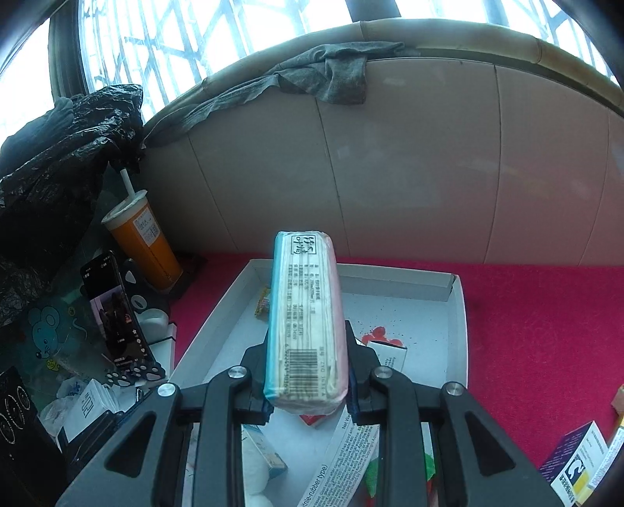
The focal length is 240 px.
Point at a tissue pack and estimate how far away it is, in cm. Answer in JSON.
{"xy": [304, 320], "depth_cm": 8.2}
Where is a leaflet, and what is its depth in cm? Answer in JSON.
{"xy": [343, 460], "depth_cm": 10.9}
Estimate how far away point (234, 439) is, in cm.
5.2
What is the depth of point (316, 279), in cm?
9.3
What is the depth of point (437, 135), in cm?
19.5
